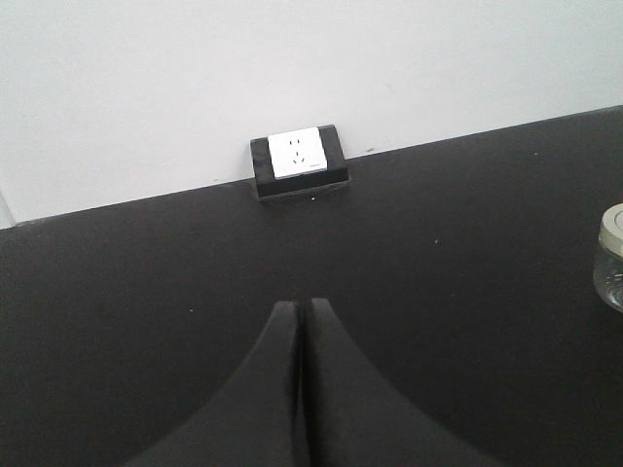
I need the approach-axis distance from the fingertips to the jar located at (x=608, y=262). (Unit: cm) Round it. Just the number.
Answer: 25
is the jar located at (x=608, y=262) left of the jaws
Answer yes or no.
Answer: No
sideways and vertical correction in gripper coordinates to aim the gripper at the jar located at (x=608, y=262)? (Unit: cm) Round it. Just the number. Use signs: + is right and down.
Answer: (26, 12)
